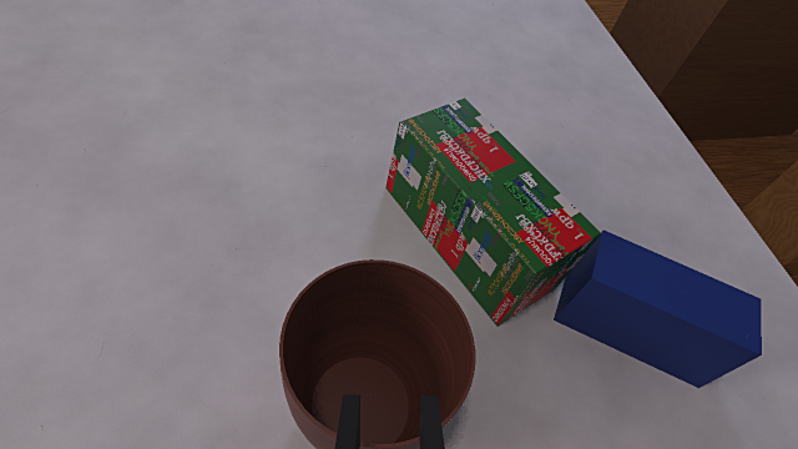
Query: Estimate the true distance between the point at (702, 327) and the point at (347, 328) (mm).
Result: 216 mm
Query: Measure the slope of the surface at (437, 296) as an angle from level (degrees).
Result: 89 deg
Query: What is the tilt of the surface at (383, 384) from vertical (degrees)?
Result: 90 deg
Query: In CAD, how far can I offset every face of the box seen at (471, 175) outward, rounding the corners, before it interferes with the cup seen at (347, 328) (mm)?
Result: 66 mm
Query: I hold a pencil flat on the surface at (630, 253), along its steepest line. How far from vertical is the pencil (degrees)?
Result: 90 deg
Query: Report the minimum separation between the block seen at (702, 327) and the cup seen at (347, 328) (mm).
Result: 109 mm
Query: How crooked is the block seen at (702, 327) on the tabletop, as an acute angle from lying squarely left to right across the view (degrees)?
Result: 24 deg
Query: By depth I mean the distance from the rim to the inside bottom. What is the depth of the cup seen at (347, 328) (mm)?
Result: 91 mm
